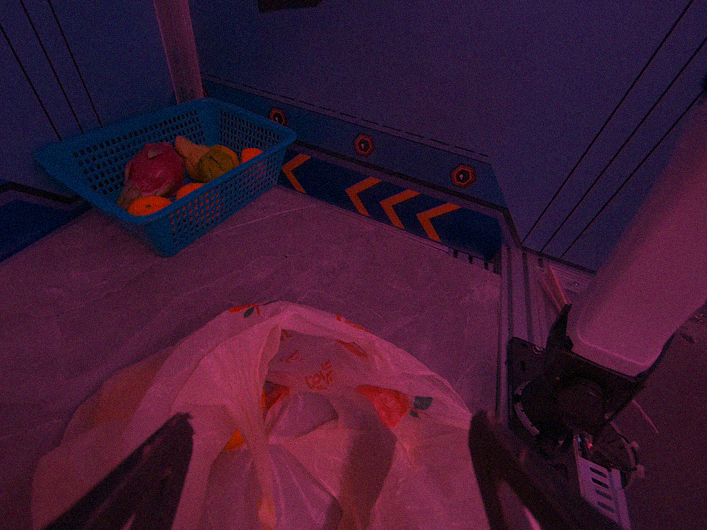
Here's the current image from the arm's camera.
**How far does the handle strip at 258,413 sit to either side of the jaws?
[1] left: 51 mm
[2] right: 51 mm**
[1] left: 51 mm

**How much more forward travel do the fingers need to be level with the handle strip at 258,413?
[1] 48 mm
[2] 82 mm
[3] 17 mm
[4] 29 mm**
[2] 82 mm

